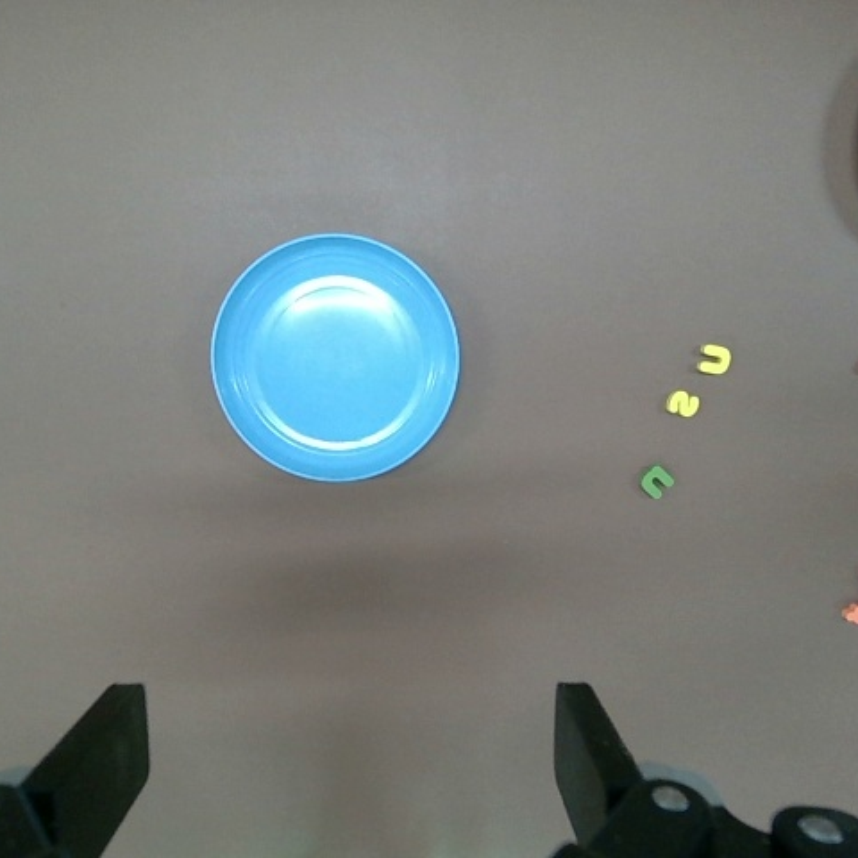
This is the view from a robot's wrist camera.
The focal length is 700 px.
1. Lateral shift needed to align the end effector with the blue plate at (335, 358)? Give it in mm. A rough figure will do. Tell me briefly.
Looks like 41 millimetres to the left.
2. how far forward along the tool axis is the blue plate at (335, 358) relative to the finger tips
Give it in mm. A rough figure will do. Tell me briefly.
414 millimetres ahead.
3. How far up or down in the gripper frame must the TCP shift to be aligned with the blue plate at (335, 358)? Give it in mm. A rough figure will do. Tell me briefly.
That's 91 millimetres up, gripper frame.
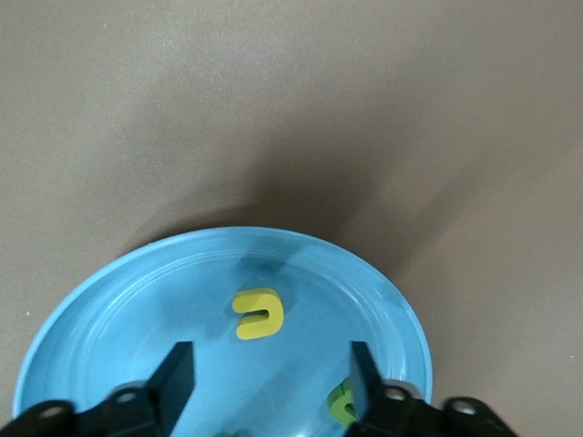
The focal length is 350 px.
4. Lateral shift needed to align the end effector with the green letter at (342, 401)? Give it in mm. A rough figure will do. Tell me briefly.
Looks like 37 millimetres to the right.
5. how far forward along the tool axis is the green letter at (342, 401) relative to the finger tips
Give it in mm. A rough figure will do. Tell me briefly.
26 millimetres ahead.
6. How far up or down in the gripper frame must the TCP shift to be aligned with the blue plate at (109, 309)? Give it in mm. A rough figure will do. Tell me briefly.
That's 22 millimetres up, gripper frame.
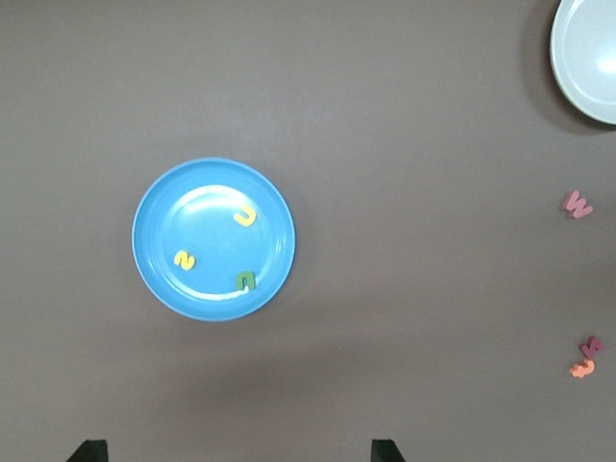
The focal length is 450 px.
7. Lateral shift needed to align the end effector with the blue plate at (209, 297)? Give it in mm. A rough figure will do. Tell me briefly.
Looks like 65 millimetres to the left.
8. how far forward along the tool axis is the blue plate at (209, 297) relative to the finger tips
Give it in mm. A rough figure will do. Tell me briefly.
402 millimetres ahead.
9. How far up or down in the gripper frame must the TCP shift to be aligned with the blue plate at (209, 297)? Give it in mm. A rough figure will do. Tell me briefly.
That's 7 millimetres up, gripper frame.
